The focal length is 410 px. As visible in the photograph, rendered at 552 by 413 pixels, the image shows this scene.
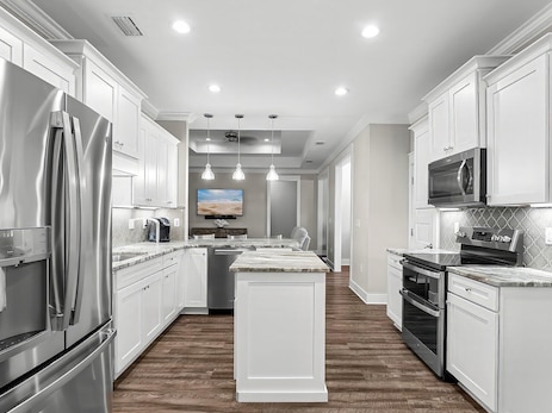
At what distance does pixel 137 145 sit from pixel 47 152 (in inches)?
94.4

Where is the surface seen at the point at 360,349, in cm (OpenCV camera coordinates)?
(78, 131, 372)

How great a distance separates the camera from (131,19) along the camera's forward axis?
2.95 m

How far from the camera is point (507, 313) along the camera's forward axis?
232cm

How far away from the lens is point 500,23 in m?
2.96

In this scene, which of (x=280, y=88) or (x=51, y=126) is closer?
(x=51, y=126)

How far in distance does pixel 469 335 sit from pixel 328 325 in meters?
2.06

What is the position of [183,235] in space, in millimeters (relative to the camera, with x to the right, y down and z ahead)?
(-1256, 389, 5573)

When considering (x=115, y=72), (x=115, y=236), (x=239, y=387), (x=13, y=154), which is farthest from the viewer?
(x=115, y=236)

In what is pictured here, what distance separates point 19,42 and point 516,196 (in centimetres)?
304

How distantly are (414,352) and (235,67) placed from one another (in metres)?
3.06

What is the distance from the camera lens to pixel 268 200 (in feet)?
35.4

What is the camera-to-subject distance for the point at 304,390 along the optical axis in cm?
267

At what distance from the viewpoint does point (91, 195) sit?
1.89 metres

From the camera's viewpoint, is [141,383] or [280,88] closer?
[141,383]

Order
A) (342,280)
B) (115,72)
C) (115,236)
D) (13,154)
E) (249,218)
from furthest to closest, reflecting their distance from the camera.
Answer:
1. (249,218)
2. (342,280)
3. (115,236)
4. (115,72)
5. (13,154)

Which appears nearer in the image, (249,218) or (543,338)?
(543,338)

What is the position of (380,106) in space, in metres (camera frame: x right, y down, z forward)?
(1.32, -1.25, 5.16)

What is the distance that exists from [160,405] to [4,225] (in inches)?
69.5

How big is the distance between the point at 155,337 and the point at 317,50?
2.99 m

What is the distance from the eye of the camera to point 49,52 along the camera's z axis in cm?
249

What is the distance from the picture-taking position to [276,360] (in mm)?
2693

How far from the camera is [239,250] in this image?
520 centimetres
